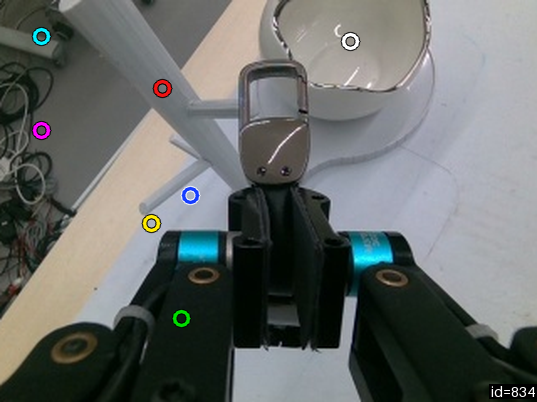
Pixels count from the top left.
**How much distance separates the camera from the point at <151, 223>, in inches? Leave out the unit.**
14.1

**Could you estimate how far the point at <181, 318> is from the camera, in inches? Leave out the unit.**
2.4

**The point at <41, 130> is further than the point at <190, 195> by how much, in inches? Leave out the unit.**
34.9

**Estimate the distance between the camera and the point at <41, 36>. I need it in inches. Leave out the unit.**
54.4

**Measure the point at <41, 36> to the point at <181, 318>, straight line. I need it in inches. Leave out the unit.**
68.6

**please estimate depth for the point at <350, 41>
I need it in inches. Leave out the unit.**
14.0

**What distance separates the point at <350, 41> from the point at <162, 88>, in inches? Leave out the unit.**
10.3

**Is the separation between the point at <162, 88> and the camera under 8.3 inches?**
Yes.

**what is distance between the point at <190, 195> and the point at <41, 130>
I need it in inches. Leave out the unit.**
46.7

